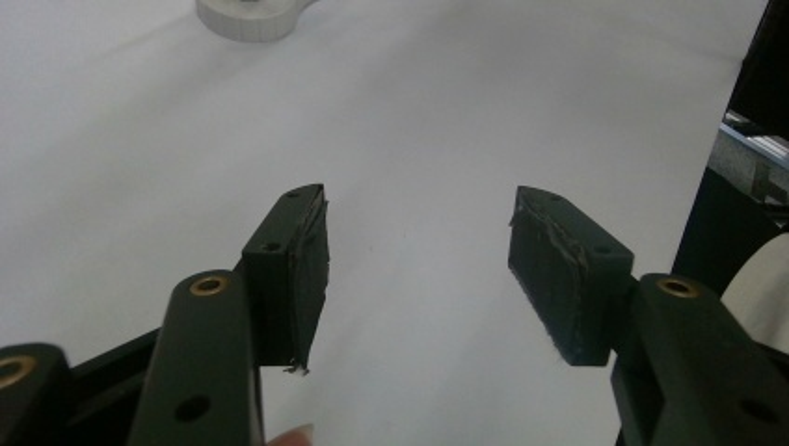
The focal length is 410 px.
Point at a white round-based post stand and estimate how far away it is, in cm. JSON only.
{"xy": [248, 21], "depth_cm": 22.7}
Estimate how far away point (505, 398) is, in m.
0.17
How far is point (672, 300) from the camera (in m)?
0.07
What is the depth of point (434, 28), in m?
0.28
